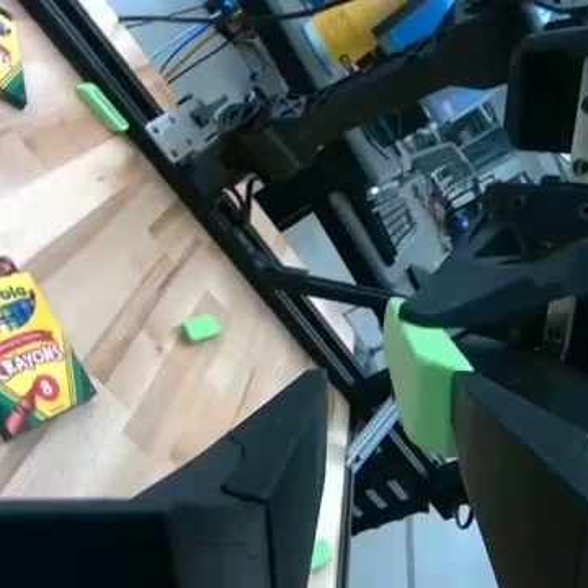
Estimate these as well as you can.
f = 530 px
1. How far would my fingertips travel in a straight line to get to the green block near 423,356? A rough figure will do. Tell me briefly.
From the fingertips, the distance to the green block near 423,356 comes to 1 cm.
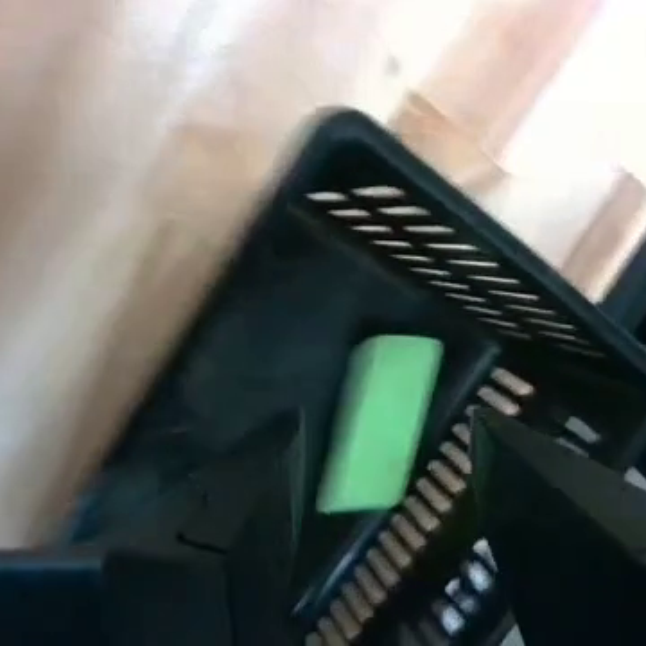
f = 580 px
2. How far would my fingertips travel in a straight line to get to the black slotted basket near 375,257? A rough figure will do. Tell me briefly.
From the fingertips, the distance to the black slotted basket near 375,257 comes to 6 cm.
